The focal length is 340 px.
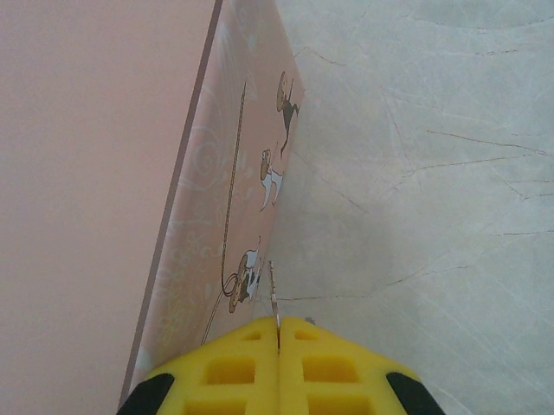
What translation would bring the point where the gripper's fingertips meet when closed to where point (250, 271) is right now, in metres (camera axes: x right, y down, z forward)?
(-0.010, -0.012, 0.031)

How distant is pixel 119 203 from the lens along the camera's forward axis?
0.214 feet

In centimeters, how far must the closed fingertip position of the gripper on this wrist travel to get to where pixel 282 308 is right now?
5.1

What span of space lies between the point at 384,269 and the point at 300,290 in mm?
35

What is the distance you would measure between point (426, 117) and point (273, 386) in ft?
0.387

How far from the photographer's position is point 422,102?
0.444 ft

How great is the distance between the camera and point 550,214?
4.86 inches

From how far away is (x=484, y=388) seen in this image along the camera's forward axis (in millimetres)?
126

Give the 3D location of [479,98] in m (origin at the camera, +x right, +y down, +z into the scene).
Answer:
(0.080, -0.043, 0.131)

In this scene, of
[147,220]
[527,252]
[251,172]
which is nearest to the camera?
[147,220]

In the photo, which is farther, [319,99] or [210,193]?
[319,99]

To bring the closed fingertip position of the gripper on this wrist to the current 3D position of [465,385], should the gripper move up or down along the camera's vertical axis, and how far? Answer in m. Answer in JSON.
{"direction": "down", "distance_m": 0.032}

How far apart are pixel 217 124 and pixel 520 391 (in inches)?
5.60

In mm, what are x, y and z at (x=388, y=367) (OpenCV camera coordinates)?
(22, 31, 65)

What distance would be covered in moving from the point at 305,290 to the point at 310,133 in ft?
0.217

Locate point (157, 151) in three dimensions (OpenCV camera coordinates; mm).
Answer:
(-22, -11, 65)

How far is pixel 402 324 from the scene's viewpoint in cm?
13.3

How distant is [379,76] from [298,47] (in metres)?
0.037

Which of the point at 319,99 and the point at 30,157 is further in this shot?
the point at 319,99

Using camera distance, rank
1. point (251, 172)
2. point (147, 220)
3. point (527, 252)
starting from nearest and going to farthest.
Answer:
1. point (147, 220)
2. point (251, 172)
3. point (527, 252)

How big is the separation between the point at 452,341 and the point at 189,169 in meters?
0.121

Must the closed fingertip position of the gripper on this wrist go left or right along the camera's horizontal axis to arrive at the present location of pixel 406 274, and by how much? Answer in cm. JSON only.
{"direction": "right", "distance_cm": 5.1}

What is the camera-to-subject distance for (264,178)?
0.115 metres

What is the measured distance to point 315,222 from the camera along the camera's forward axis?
0.468ft

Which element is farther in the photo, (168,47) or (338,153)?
(338,153)

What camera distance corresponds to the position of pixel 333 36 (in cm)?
14.5

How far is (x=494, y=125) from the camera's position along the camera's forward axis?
12.9 centimetres
